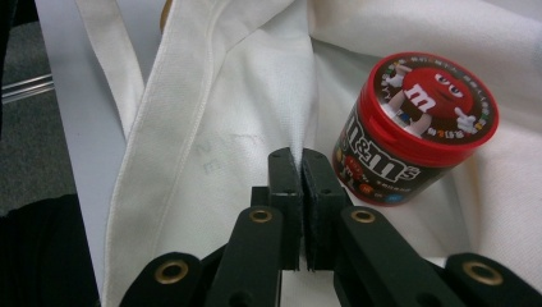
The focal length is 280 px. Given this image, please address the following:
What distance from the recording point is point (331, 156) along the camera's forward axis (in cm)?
20.0

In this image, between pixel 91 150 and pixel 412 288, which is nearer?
pixel 412 288

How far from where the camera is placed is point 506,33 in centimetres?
16.0

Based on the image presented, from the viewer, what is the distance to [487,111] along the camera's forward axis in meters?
0.132

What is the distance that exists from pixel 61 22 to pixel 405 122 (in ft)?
1.027

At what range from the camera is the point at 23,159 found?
34.34 inches

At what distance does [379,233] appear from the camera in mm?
64

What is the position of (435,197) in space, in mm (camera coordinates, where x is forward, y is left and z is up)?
(188, -112, -30)

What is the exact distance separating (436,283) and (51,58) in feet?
1.009

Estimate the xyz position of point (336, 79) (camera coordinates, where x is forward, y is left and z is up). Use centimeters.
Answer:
(23.3, -5.6, 6.2)

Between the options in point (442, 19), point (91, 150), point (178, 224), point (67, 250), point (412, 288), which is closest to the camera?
point (412, 288)

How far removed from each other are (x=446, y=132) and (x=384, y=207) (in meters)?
0.074

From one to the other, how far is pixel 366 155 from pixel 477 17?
0.358 ft

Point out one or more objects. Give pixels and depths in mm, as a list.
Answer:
- red-lidded candy tub [412,128]: 125 mm

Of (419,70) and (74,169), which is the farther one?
(74,169)

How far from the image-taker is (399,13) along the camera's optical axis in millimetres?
180

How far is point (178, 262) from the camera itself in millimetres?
57

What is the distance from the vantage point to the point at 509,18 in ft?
0.523
